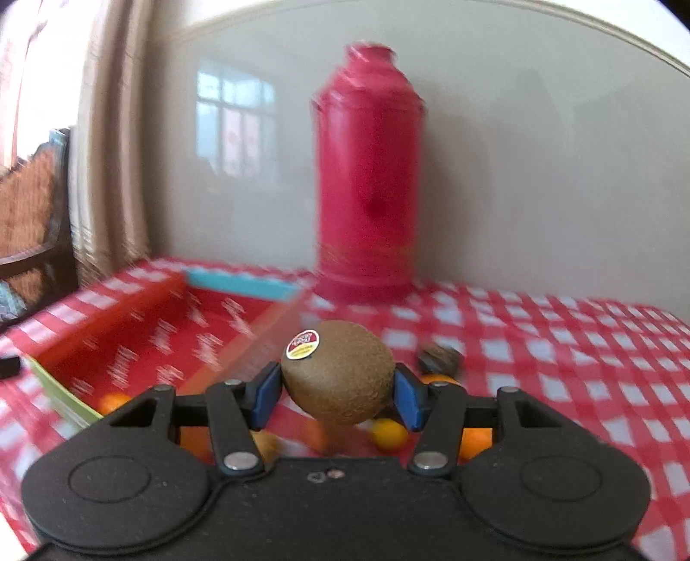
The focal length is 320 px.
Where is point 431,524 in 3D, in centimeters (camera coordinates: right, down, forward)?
(1.5, 3.7, 4.0)

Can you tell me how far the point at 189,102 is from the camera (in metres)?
0.570

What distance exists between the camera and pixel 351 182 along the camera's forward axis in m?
0.383

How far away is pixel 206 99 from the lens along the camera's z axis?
1.828 ft

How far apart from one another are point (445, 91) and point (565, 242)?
1.094 feet

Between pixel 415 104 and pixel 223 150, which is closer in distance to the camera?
pixel 415 104

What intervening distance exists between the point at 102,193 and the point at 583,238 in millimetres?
993

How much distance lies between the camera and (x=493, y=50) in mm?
384

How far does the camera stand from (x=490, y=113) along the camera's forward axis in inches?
16.93

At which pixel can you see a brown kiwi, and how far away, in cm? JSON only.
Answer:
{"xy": [345, 380], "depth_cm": 11.3}

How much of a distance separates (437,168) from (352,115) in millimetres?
205

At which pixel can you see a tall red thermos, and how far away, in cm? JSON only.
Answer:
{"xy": [369, 181], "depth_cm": 36.6}

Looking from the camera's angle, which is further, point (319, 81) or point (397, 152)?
point (319, 81)

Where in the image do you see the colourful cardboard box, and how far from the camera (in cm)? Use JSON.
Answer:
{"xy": [130, 341], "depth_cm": 29.9}

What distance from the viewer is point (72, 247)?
626 millimetres

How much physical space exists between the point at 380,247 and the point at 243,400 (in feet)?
1.121

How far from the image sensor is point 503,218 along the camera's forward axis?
48.3 cm

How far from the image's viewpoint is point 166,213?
2.227 feet

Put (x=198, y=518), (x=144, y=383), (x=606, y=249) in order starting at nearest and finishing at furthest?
(x=198, y=518) < (x=144, y=383) < (x=606, y=249)

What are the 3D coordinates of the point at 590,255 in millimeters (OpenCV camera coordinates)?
(461, -69, 448)
